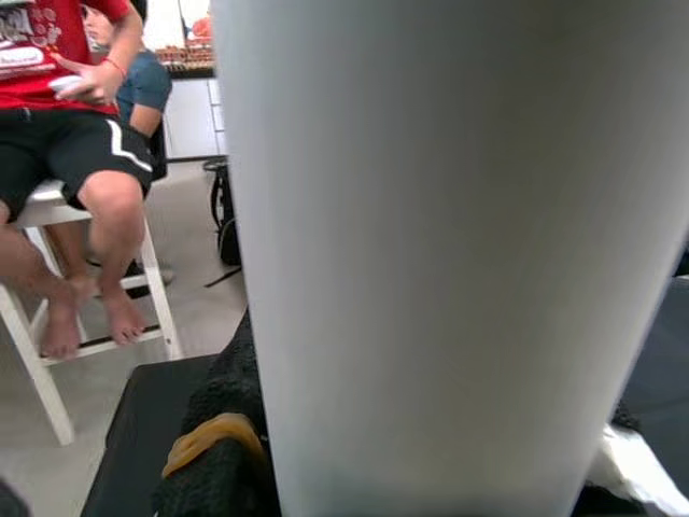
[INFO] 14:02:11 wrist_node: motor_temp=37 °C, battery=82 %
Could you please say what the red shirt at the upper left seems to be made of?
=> It seems to be made of fabric.
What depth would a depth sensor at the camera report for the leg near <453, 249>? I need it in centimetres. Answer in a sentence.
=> The z-distance from the camera to the leg near <453, 249> is 5.6 centimeters.
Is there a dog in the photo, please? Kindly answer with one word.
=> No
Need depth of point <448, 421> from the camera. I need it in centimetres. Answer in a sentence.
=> Seen from the camera, point <448, 421> lies at a depth of 6.5 centimeters.
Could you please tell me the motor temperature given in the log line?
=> The motor temperature is 37 °C.
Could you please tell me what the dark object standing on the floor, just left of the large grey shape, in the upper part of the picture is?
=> It looks like a black backpack or bag.
